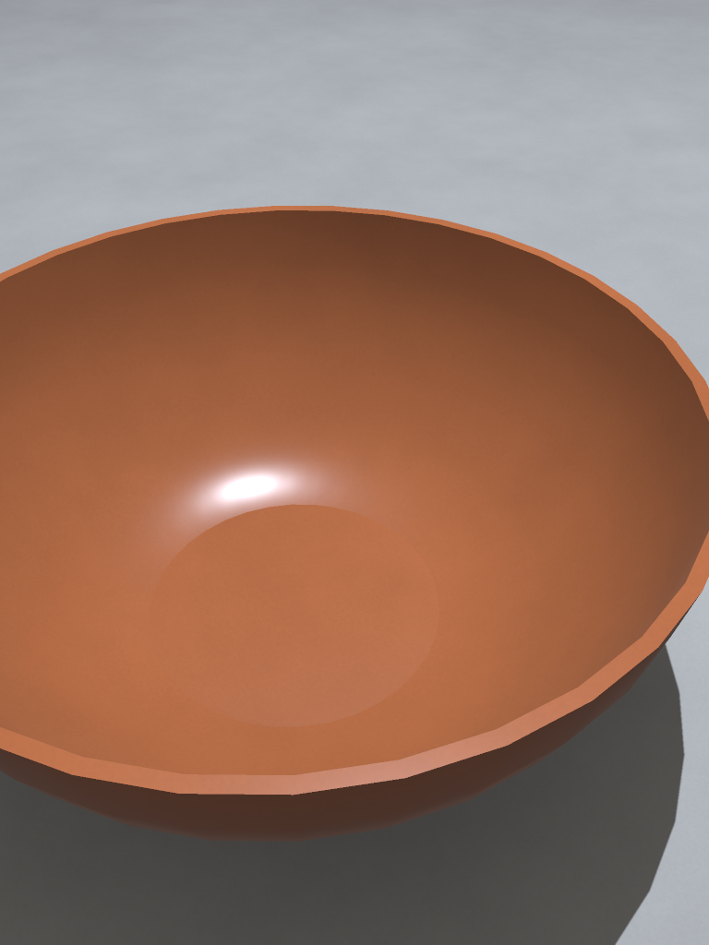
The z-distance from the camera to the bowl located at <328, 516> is twenty-seven centimetres.
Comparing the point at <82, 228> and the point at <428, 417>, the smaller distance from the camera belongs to the point at <428, 417>.
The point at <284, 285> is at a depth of twenty-eight centimetres.
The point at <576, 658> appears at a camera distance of twenty centimetres.
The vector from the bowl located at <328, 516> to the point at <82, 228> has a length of twenty-one centimetres.
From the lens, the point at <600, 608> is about twenty-one centimetres away.
